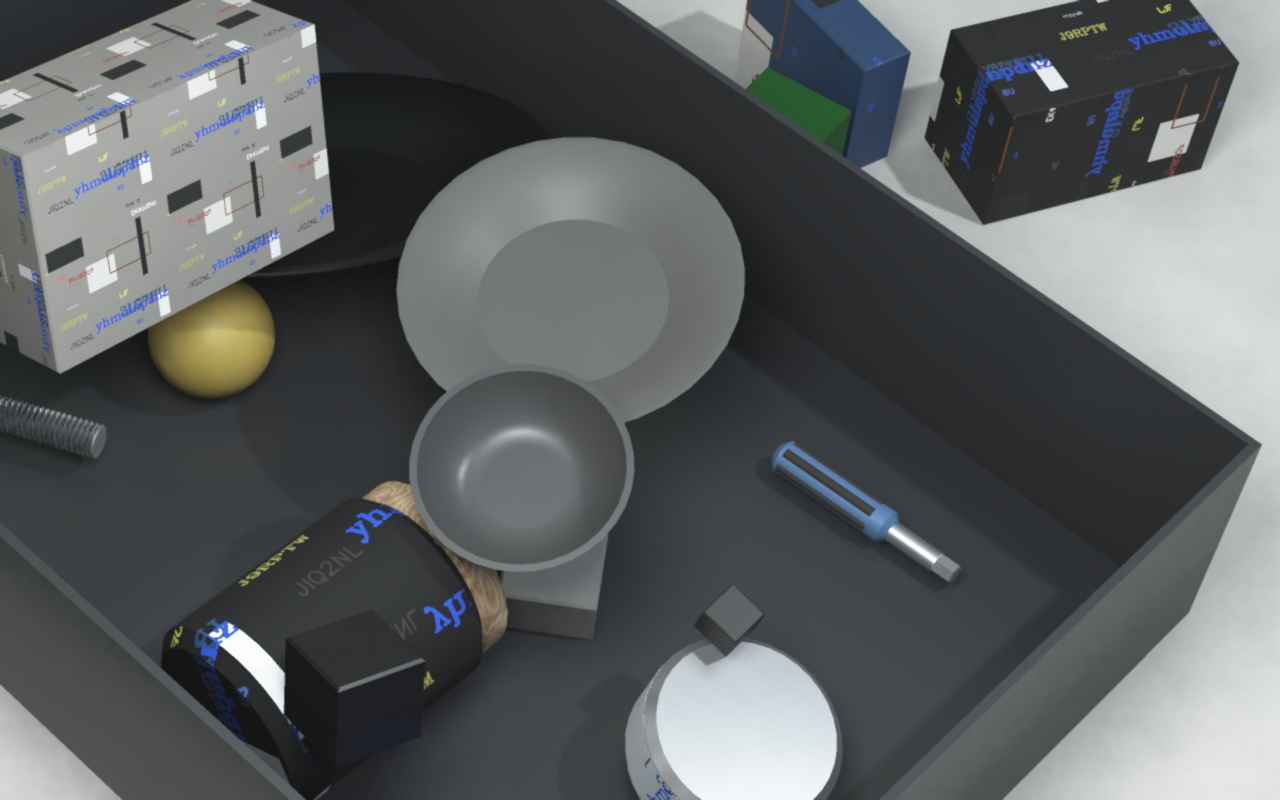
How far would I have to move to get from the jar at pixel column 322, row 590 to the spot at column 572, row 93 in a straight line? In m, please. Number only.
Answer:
0.351
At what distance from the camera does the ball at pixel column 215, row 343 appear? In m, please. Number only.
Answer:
1.146
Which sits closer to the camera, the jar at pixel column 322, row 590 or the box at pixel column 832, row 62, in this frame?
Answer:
jar
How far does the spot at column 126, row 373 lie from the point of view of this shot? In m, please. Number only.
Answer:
1.191
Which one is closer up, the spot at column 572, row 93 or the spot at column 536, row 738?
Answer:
spot at column 536, row 738
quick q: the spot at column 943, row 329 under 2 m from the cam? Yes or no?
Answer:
yes
